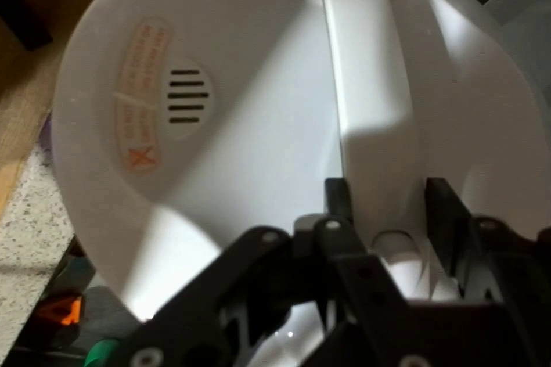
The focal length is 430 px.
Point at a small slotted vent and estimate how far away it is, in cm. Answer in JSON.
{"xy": [188, 87], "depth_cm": 21.2}
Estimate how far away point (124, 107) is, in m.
0.21
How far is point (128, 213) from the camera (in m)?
0.20
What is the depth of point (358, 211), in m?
0.15
